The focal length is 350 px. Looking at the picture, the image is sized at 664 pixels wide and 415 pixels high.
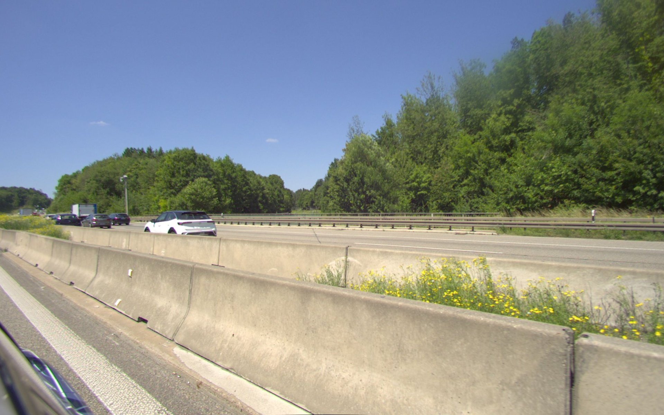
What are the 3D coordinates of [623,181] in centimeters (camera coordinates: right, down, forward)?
(1776, -143, 2069)

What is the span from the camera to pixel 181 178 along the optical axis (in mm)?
55512

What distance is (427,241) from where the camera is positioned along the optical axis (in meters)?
15.2

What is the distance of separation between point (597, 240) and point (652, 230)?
8.83 feet

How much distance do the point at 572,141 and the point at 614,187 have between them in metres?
4.67

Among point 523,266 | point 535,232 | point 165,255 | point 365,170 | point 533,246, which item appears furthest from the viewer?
point 365,170

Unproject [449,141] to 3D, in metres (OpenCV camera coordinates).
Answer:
(14.15, -7.24, 39.73)

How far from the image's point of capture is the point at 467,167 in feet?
113

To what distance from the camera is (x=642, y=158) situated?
1993cm

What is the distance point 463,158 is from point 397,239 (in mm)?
24033

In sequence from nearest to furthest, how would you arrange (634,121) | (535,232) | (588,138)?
1. (535,232)
2. (634,121)
3. (588,138)

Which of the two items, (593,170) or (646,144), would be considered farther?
(646,144)

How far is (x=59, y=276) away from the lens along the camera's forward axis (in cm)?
735

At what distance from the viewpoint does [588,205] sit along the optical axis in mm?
22273

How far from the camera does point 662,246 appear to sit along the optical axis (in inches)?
473

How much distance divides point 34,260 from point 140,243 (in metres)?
2.75

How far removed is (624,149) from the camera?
65.7 ft

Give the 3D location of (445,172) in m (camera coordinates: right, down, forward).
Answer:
(12.21, -3.40, 35.35)

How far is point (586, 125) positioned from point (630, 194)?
600 centimetres

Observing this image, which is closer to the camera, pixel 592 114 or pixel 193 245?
pixel 193 245

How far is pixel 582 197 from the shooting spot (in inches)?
909

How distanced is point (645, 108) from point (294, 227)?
25060mm

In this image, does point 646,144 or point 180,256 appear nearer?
point 180,256
